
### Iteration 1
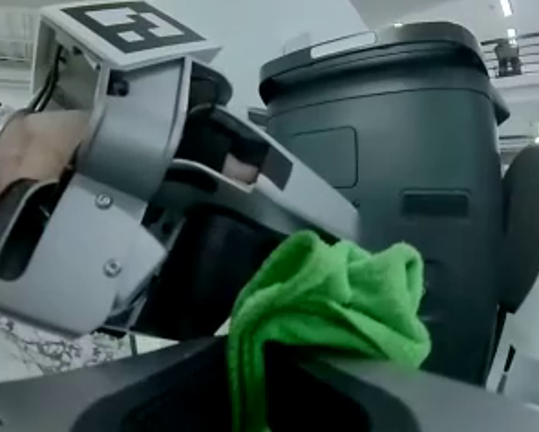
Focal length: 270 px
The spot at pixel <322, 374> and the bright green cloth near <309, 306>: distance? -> 2.3 cm.
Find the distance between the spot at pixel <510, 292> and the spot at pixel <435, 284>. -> 30.6 cm.
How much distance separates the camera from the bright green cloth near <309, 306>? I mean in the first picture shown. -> 9.4 cm.
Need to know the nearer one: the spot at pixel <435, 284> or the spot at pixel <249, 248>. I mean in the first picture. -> The spot at pixel <249, 248>.

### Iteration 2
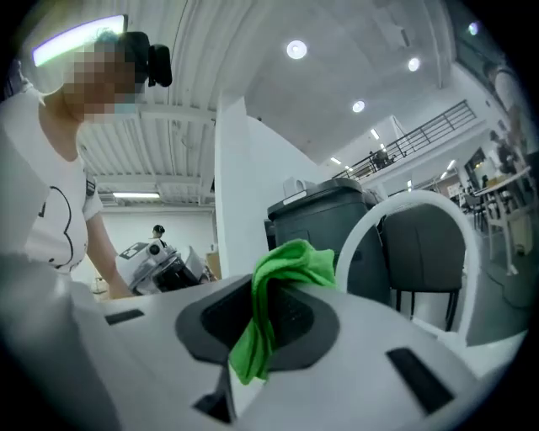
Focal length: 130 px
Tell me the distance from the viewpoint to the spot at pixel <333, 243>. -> 48.6 cm.

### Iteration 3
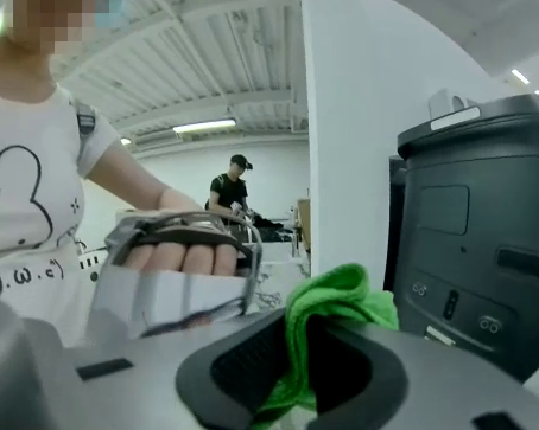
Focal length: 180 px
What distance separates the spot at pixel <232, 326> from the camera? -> 7.6 cm.
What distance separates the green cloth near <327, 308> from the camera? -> 8.6 cm.
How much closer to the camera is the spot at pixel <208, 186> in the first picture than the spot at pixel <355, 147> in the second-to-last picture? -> 426.3 cm.
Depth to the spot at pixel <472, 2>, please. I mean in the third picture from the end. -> 361.3 cm.
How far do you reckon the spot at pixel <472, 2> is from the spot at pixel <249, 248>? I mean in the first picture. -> 643.0 cm.
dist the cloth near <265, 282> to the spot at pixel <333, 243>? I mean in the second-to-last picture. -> 49.3 cm.
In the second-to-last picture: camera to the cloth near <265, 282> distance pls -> 9.2 cm.
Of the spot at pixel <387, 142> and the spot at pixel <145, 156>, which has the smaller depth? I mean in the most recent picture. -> The spot at pixel <387, 142>.
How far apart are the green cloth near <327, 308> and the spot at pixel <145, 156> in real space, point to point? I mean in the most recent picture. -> 523.8 cm.
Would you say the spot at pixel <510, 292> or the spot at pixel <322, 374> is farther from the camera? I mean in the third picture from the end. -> The spot at pixel <510, 292>.
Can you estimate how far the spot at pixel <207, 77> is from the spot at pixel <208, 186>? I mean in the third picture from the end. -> 4.5 cm.
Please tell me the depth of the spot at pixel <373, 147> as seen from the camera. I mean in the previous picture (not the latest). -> 379.7 cm.
